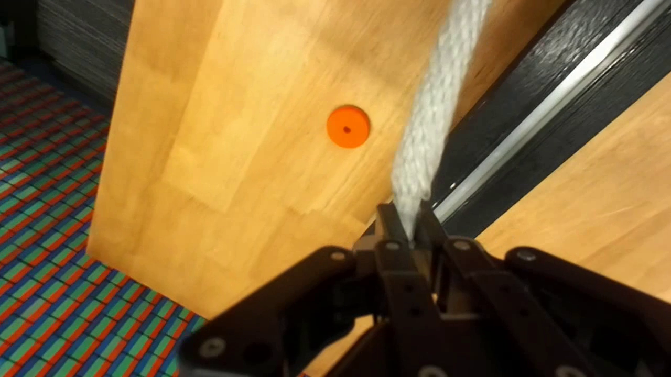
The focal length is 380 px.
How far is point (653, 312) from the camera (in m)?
0.095
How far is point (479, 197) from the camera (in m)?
0.278
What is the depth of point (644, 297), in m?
0.101
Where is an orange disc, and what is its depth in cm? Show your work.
Position in the image: (348, 123)
Endpoints: (326, 126), (369, 126)
Apparent span = 369 - 326 = 43 px
Physical span ≈ 3.7 cm
Depth = focal length * physical span / apparent span = 380 * 3.7 / 43 = 32.7 cm
